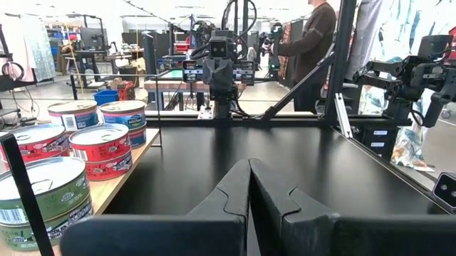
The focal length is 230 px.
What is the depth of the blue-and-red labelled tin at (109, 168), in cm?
38.3
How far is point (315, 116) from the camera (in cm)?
78.2
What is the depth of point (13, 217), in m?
0.21
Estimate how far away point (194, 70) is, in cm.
59.0
